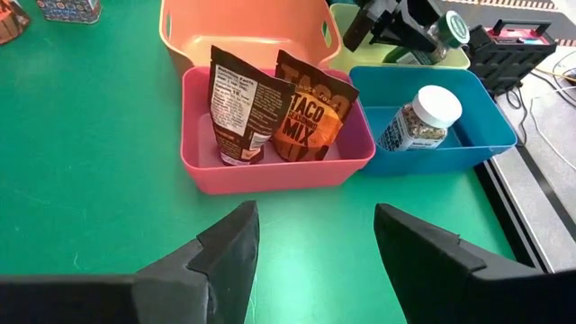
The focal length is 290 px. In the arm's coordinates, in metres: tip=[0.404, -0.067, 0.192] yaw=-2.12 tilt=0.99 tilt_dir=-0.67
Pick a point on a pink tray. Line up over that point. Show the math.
Pink tray: pixel (274, 175)
Going straight down, the gripper lands at: (267, 304)
Offset right in the picture: about -0.003 m
Offset up in the picture: about 0.105 m
Picture right, in the arm's axes = (cos(yaw), sin(yaw)) = (cos(-2.12), sin(-2.12)) = (-0.522, -0.853)
Picture up, in the arm's axes = (-sin(yaw), cos(yaw)) = (0.853, -0.522)
Move = offset right * picture right + offset up * picture up = -0.003 * (-0.522, -0.853) + 0.105 * (0.853, -0.522) = (0.091, -0.052) m
New position = tip + move = (0.404, -0.067) + (0.091, -0.052) = (0.495, -0.119) m
Distance to move = sqrt(0.091^2 + (-0.052)^2) = 0.105 m
Lined up to begin with (within 0.02 m)? 0.105 >= 0.02, so no
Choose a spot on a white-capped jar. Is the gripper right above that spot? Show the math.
White-capped jar: pixel (423, 121)
Going straight down, the gripper lands at: (267, 304)
Offset right in the picture: about 0.133 m
Offset up in the picture: about 0.151 m
Picture right, in the arm's axes = (cos(yaw), sin(yaw)) = (cos(-2.12), sin(-2.12)) = (-0.522, -0.853)
Picture up, in the arm's axes = (-sin(yaw), cos(yaw)) = (0.853, -0.522)
Move = offset right * picture right + offset up * picture up = 0.133 * (-0.522, -0.853) + 0.151 * (0.853, -0.522) = (0.059, -0.192) m
New position = tip + move = (0.404, -0.067) + (0.059, -0.192) = (0.463, -0.259) m
Distance to move = sqrt(0.059^2 + (-0.192)^2) = 0.201 m
Lined up (within 0.02 m)? 0.201 >= 0.02, so no
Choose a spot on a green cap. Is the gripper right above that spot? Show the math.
Green cap: pixel (453, 27)
Going straight down, the gripper lands at: (267, 304)
Offset right in the picture: about 0.196 m
Offset up in the picture: about 0.291 m
Picture right, in the arm's axes = (cos(yaw), sin(yaw)) = (cos(-2.12), sin(-2.12)) = (-0.522, -0.853)
Picture up, in the arm's axes = (-sin(yaw), cos(yaw)) = (0.853, -0.522)
Move = offset right * picture right + offset up * picture up = 0.196 * (-0.522, -0.853) + 0.291 * (0.853, -0.522) = (0.146, -0.319) m
New position = tip + move = (0.404, -0.067) + (0.146, -0.319) = (0.550, -0.386) m
Distance to move = sqrt(0.146^2 + (-0.319)^2) = 0.351 m
Lined up (within 0.02 m)? 0.351 >= 0.02, so no
